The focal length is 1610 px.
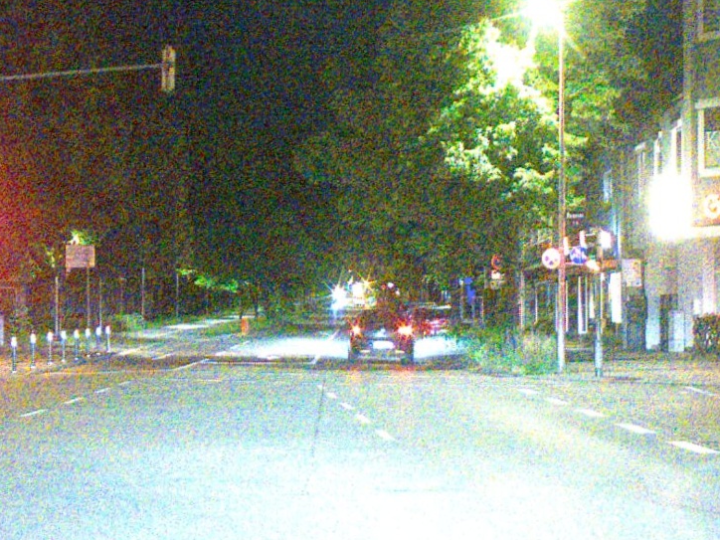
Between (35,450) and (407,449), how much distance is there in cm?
393

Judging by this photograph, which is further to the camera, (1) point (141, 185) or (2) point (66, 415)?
(1) point (141, 185)

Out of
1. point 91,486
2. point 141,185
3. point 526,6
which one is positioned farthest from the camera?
point 141,185

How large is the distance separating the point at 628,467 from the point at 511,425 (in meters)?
6.00

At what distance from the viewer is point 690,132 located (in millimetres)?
40957

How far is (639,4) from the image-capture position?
4021 centimetres

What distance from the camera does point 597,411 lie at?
79.4 feet

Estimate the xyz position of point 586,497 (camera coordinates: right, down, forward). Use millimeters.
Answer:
(1808, 1733, 12843)

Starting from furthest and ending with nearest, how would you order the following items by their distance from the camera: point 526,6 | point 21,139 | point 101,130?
point 101,130 → point 21,139 → point 526,6

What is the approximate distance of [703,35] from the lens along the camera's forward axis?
40904 millimetres

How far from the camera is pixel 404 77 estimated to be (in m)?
41.1

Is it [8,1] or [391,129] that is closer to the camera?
[391,129]

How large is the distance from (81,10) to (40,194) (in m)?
12.2

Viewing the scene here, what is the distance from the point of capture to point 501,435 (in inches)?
776

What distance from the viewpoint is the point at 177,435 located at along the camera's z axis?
18.8m

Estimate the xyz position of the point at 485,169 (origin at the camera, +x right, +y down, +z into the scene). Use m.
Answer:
(3.03, -2.29, 38.76)

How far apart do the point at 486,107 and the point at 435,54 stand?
9.22ft

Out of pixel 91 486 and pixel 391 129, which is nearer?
pixel 91 486

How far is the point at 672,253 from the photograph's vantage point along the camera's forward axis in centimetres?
5171

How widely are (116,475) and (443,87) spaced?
28938 mm

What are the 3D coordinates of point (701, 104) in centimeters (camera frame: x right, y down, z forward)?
(864, -399, 4090)

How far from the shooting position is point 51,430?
19191 millimetres

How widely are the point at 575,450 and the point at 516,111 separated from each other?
22.4 meters
